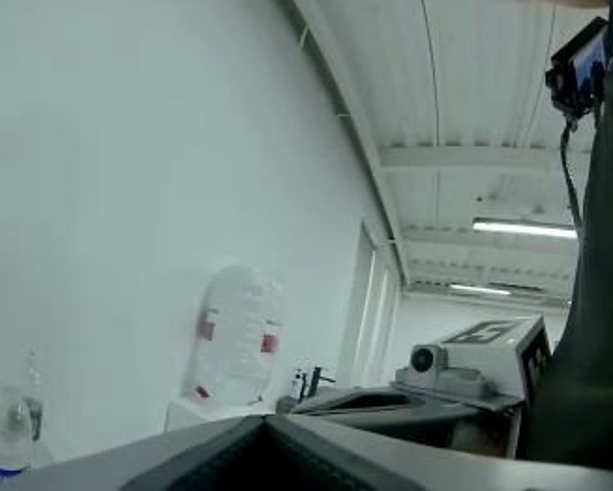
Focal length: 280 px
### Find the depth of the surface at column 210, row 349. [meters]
0.830 meters

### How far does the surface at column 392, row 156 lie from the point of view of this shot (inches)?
109.9 inches

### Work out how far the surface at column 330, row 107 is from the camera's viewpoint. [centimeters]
210.4 centimeters

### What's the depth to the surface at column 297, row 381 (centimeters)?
160.0 centimeters

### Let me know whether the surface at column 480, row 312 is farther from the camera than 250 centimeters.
Yes

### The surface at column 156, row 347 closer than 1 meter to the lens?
Yes

